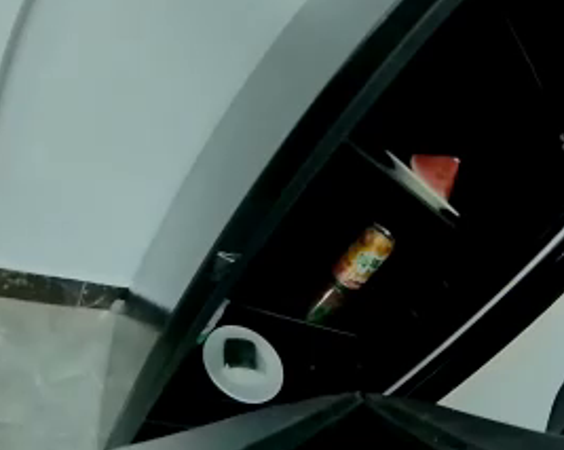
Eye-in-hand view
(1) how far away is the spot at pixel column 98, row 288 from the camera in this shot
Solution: 0.691 meters
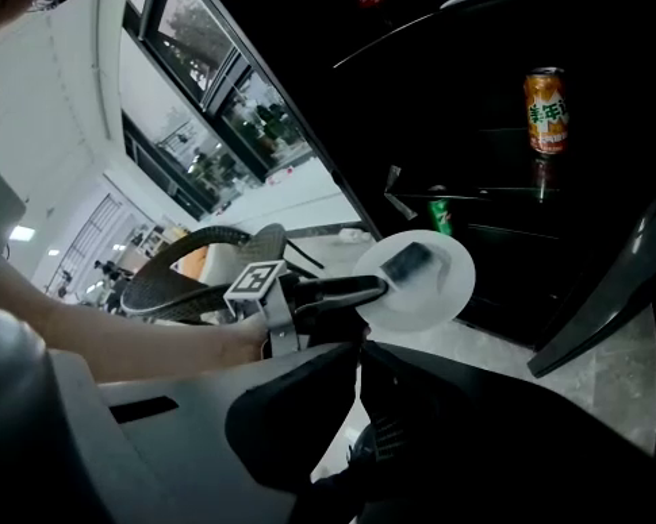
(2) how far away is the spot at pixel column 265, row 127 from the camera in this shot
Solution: 1.165 meters
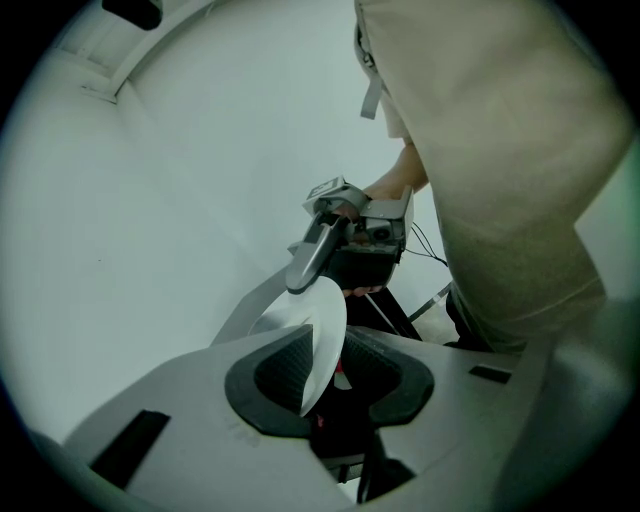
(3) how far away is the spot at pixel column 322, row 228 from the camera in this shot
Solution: 0.171 meters
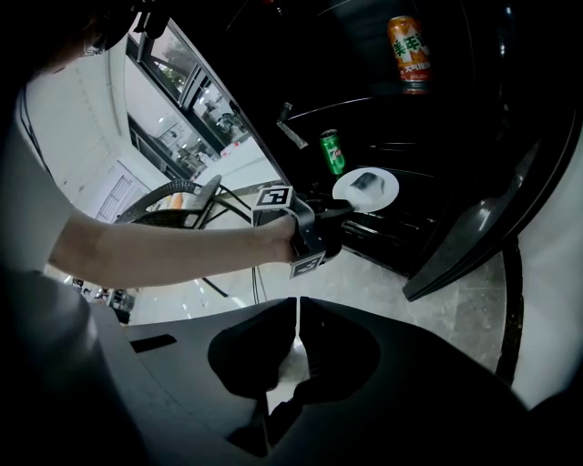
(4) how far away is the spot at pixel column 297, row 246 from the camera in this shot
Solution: 0.208 meters
